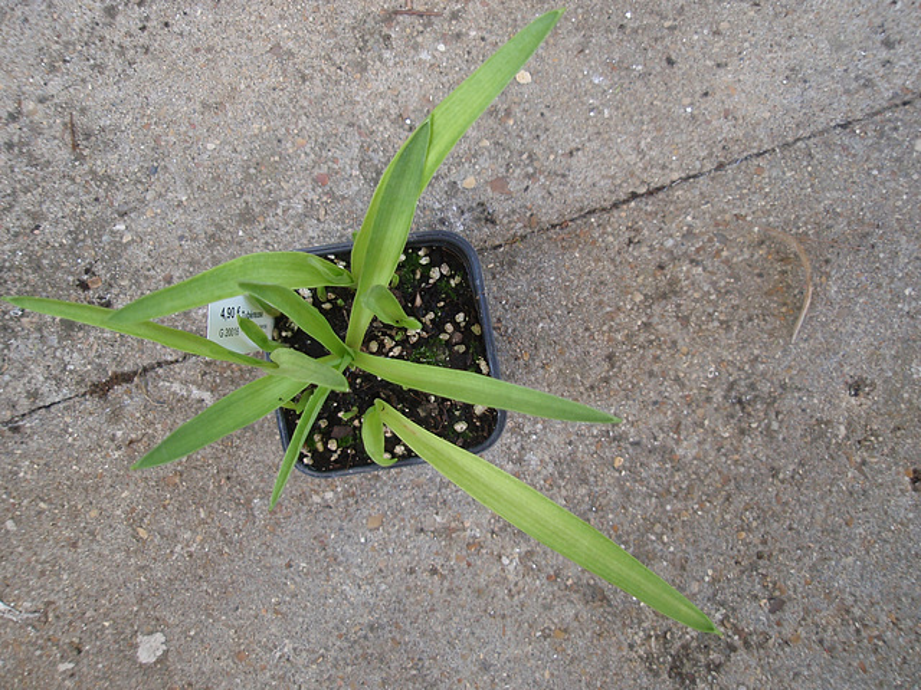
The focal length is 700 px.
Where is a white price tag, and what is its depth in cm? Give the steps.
Position in the image: (230, 327)
Opposite edges: (207, 322), (274, 322)
Span in pixels = 274 - 207 = 67 px
Physical span ~ 2.8 cm
Depth = focal length * physical span / span in pixels = 700 * 2.8 / 67 = 29.3 cm
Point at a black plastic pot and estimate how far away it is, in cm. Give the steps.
Position in the image: (481, 315)
Opposite edges: (351, 473), (469, 243)
Span in pixels = sqrt((469 - 351)**2 + (473 - 243)**2) = 259 px
Physical span ~ 11.8 cm
Depth = focal length * physical span / span in pixels = 700 * 11.8 / 259 = 31.9 cm
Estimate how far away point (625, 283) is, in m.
0.387
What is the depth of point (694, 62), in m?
0.389
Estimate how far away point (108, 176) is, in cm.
39.1
